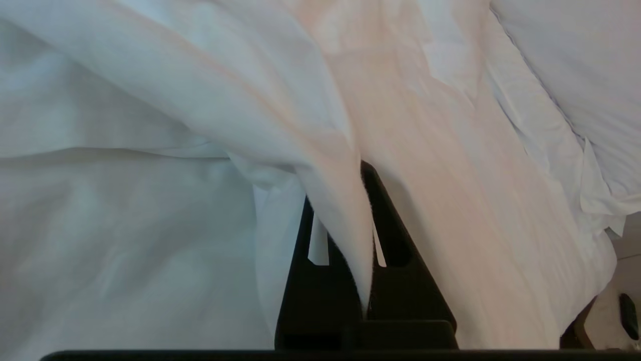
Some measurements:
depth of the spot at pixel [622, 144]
69.9 cm.
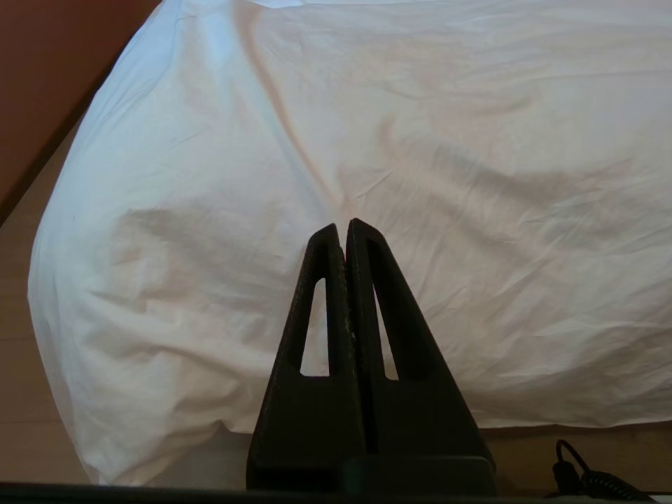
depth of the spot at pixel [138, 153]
38.1 cm.
